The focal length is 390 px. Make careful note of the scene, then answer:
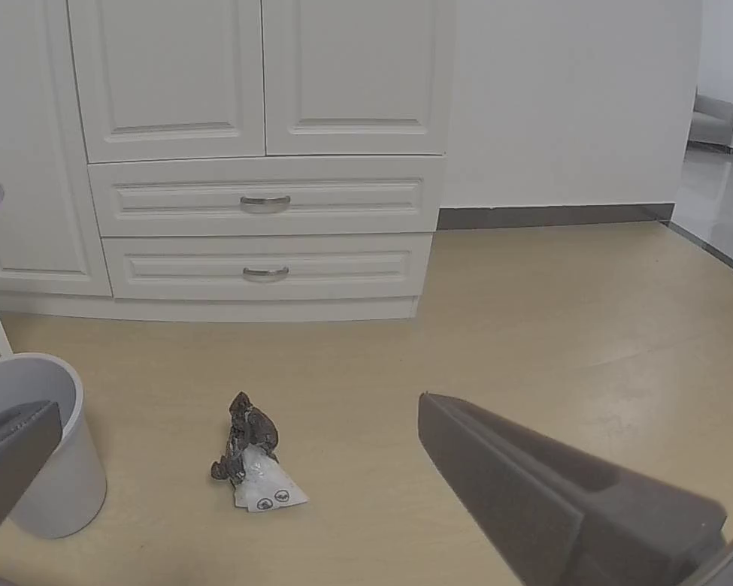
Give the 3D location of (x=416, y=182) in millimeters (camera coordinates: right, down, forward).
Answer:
(117, -238, 865)

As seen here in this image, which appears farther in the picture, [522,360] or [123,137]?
[522,360]

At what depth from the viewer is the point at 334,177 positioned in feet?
2.669

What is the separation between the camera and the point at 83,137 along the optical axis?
0.620 metres

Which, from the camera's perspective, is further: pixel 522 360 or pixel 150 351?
pixel 522 360

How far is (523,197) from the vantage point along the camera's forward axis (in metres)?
1.639

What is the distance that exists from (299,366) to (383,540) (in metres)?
0.418

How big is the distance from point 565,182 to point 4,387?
77.55 inches

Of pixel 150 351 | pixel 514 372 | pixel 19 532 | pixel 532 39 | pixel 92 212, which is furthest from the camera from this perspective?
pixel 532 39

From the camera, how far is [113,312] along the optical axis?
34.72 inches

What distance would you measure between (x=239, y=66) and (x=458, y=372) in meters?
0.819

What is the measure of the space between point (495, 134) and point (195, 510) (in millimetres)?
1505

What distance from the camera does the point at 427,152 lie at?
83.6cm

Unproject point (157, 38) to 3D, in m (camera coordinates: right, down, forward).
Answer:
(-0.372, -0.481, 0.561)

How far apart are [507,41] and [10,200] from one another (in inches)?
65.78

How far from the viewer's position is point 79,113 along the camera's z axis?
1.935ft

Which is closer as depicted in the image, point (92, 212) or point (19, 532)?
point (19, 532)

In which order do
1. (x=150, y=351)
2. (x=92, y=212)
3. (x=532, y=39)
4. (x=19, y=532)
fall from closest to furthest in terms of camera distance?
(x=19, y=532) < (x=92, y=212) < (x=150, y=351) < (x=532, y=39)

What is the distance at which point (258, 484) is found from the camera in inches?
22.98

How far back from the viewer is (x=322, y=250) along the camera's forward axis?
2.983 feet

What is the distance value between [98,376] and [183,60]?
0.717 metres

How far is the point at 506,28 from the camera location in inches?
49.06

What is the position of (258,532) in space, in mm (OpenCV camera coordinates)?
(-142, 383, 570)
